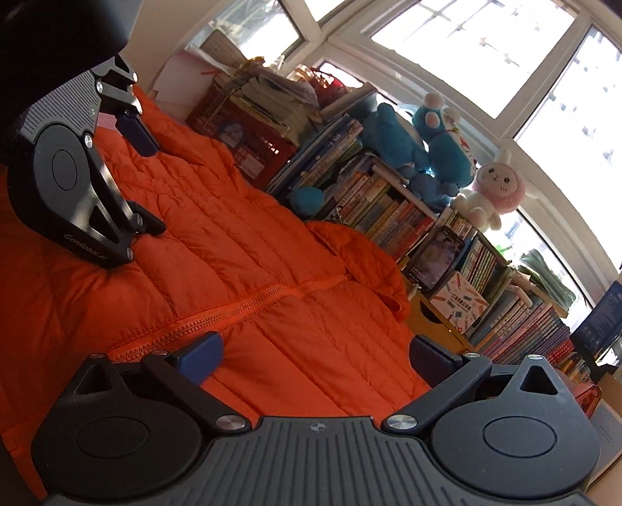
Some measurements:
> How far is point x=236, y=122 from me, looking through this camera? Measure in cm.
71 cm.
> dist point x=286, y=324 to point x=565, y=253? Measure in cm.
94 cm.
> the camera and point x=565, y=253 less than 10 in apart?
Nope.
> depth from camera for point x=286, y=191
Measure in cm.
70 cm.
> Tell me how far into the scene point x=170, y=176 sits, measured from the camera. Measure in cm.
26 cm.
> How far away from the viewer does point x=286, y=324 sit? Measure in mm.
199 mm.
